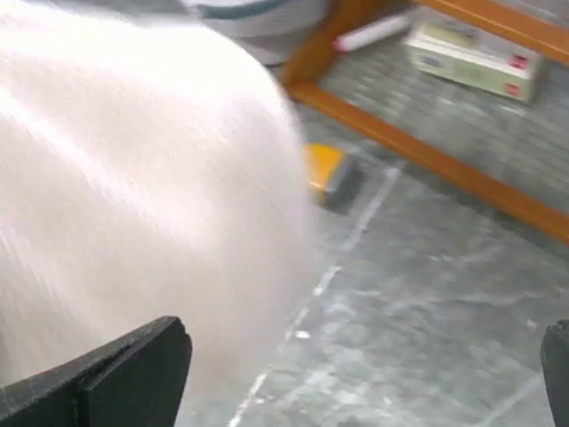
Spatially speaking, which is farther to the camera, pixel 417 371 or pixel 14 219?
pixel 417 371

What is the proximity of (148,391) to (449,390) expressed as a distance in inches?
13.66

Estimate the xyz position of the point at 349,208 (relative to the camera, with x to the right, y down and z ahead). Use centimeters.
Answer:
(5.8, -0.4, 52.4)

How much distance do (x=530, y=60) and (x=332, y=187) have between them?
0.641 ft

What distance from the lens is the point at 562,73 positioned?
52.3cm

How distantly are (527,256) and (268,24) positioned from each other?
0.300 meters

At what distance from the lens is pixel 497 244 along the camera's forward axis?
0.468 meters

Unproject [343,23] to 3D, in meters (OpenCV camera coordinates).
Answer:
(0.058, -0.180, 0.585)

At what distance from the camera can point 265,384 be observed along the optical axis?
0.472m

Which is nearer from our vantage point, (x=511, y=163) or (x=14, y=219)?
(x=14, y=219)

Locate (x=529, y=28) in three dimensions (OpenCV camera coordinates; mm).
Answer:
(153, -116, 366)

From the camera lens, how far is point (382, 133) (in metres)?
0.525

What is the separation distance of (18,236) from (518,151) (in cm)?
42.2

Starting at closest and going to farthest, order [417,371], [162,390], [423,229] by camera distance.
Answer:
1. [162,390]
2. [417,371]
3. [423,229]

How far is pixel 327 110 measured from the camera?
0.553 meters

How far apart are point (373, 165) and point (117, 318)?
1.228 ft

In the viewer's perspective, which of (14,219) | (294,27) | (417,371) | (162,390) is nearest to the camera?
(162,390)

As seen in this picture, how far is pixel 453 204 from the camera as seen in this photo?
49.7 centimetres

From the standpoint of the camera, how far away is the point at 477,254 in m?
0.470

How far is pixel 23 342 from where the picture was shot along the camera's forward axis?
0.189m

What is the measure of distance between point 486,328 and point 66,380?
1.280 feet

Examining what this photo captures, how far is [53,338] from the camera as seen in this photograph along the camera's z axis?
7.53 inches
